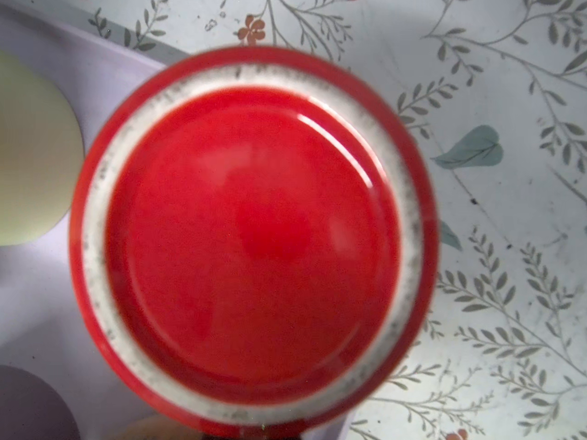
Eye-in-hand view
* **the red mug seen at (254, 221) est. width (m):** 0.078
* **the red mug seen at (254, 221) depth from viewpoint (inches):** 2.7
